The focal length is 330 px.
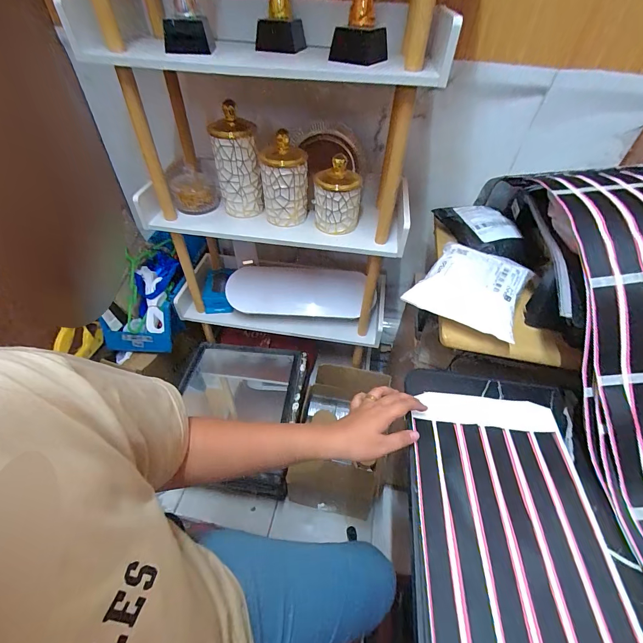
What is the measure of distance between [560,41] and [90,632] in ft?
3.648

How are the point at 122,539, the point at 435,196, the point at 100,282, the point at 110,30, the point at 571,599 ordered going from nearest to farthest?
1. the point at 122,539
2. the point at 571,599
3. the point at 110,30
4. the point at 100,282
5. the point at 435,196

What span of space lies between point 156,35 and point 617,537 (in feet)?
3.199

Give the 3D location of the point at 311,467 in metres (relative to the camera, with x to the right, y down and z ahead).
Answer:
(-0.027, 0.394, 0.891)

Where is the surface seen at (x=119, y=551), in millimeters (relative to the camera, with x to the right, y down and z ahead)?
(-136, 154, 222)

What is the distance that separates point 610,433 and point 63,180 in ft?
3.834

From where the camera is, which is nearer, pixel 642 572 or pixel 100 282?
pixel 642 572

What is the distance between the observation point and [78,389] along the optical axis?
0.232 meters

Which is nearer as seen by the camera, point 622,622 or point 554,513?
point 622,622

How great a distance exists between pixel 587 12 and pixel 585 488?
883mm

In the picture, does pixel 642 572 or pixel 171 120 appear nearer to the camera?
pixel 642 572

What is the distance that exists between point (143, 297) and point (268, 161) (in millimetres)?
590

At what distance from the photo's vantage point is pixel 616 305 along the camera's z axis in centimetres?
42.1

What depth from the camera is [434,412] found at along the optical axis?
49.5cm

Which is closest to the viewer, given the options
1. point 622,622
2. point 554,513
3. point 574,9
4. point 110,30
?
point 622,622

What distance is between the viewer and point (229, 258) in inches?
42.03

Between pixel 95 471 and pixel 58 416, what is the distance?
0.144 ft

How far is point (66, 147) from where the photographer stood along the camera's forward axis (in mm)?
765

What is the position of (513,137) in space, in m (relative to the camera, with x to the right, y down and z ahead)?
(0.490, -0.469, 0.842)

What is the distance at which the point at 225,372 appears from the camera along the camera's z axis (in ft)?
3.590

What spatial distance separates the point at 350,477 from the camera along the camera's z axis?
35.30 inches

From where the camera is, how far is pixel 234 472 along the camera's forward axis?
1.345 feet

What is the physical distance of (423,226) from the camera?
3.575 feet
